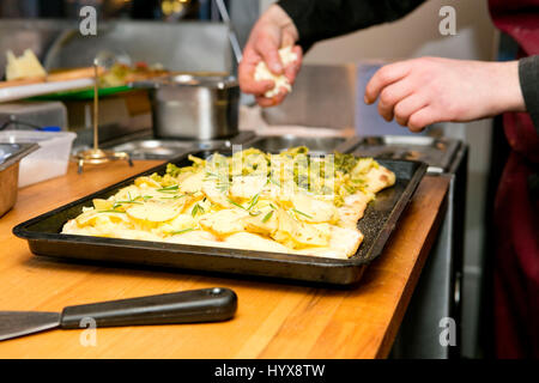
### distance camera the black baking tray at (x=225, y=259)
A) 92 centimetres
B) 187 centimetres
A) 92 centimetres

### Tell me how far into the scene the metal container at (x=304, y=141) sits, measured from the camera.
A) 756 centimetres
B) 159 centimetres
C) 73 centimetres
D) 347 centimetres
B) 159 centimetres

